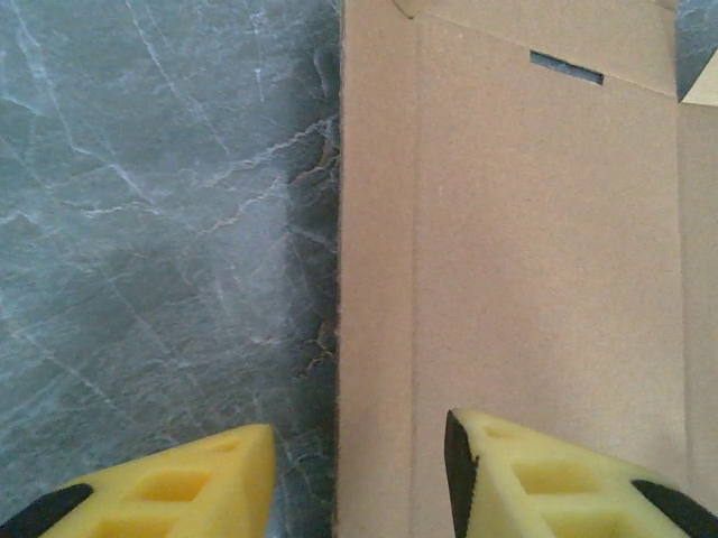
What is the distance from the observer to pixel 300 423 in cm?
11.8

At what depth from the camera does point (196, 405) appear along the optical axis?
10.7 cm

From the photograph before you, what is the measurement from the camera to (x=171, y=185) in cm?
10.7

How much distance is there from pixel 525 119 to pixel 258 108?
96mm

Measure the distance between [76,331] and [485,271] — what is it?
0.382ft

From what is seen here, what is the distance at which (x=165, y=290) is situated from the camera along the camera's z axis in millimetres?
105

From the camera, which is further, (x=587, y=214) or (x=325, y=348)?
(x=587, y=214)

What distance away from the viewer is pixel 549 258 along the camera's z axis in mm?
159

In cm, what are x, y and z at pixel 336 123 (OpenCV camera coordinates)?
(-0.5, -4.2, 12.6)

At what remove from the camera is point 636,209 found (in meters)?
0.18

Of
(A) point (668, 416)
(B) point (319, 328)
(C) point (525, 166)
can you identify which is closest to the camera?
(B) point (319, 328)

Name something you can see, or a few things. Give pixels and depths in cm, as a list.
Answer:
- paper box (539, 247): 15.7 cm

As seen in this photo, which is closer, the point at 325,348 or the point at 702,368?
the point at 325,348

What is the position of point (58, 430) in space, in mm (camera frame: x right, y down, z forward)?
(-64, 35, 95)

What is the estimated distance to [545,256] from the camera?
0.518 ft

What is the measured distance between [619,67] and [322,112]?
137 millimetres

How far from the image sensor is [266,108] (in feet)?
0.39

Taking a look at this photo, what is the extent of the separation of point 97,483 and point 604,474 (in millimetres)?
74
